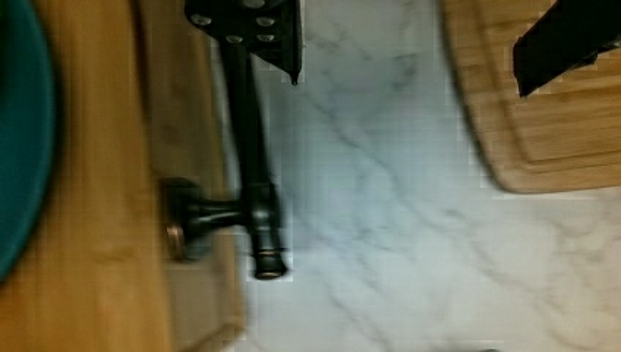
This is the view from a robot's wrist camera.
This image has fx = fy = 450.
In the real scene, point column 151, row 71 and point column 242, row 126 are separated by 0.06 m, point to point.
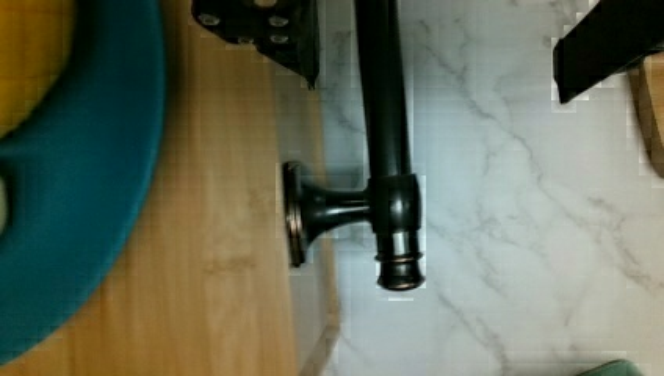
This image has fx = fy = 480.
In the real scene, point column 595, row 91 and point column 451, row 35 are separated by 0.10 m, point to point.
